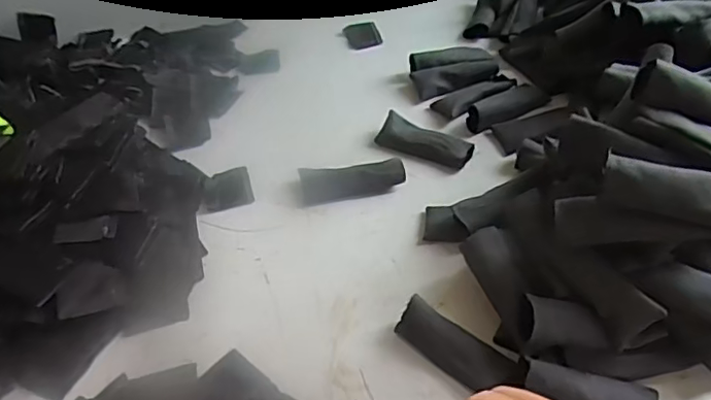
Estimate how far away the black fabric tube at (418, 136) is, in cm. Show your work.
Edge pixels: (382, 125), (468, 161)
True span ~ 10.1 cm
Span in pixels = sqrt((468 - 382)**2 + (161 - 125)**2) = 93 px
Focal length ~ 580 px
Depth = focal length * true span / span in pixels = 580 * 10.1 / 93 = 63.0 cm
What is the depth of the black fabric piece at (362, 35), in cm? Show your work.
Edge pixels: (346, 39), (379, 31)
True span ~ 4.7 cm
Span in pixels = sqrt((379 - 346)**2 + (39 - 31)**2) = 34 px
Depth = focal length * true span / span in pixels = 580 * 4.7 / 34 = 80.2 cm
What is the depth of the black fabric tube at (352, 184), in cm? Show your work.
Edge pixels: (301, 187), (406, 175)
True span ~ 10.9 cm
Span in pixels = sqrt((406 - 301)**2 + (187 - 175)**2) = 106 px
Depth = focal length * true span / span in pixels = 580 * 10.9 / 106 = 59.6 cm
